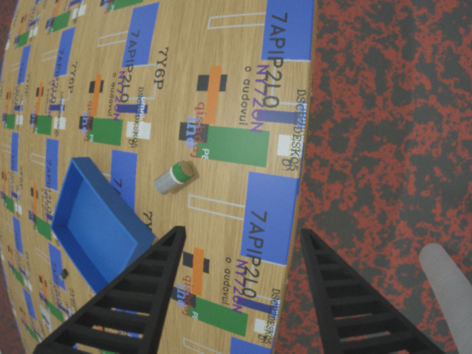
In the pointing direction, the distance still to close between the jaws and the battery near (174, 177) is 215 millimetres.
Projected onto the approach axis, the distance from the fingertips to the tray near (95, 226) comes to 269 millimetres.
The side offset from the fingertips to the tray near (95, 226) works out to 268 millimetres to the left.
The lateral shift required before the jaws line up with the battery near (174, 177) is 90 millimetres to the left.
